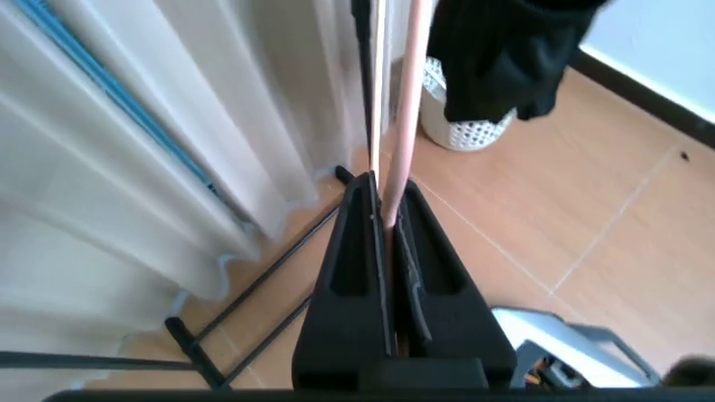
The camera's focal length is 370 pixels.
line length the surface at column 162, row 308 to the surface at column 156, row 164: 0.63 m
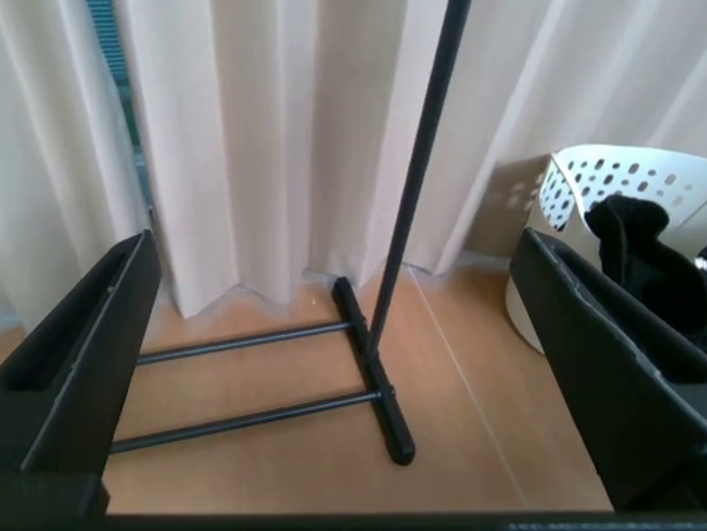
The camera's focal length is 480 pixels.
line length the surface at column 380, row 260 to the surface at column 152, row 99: 0.62 m
